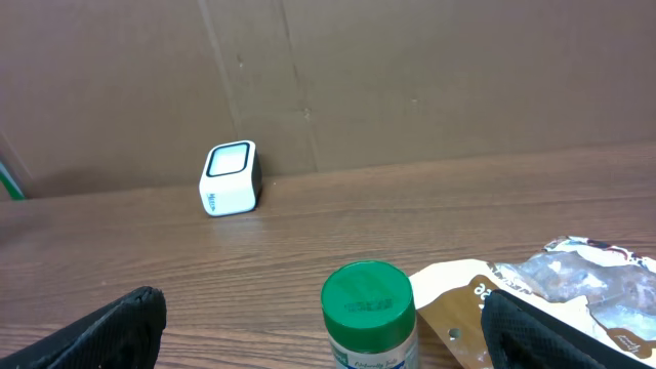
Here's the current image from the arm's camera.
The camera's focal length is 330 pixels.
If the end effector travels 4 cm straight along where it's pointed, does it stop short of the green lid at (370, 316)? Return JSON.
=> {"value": true}
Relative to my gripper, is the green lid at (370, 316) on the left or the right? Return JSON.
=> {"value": "right"}
